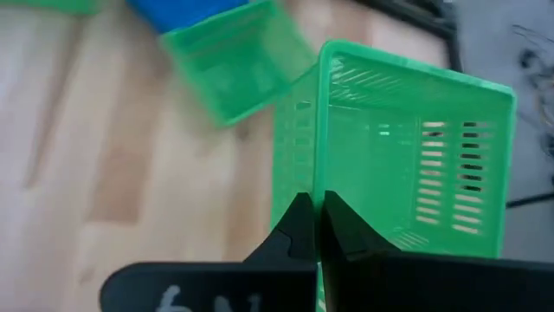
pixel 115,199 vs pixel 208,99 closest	pixel 115,199
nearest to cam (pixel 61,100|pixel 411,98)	pixel 411,98
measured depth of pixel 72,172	27 cm
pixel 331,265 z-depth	7 cm
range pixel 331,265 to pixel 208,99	31 cm
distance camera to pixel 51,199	26 cm
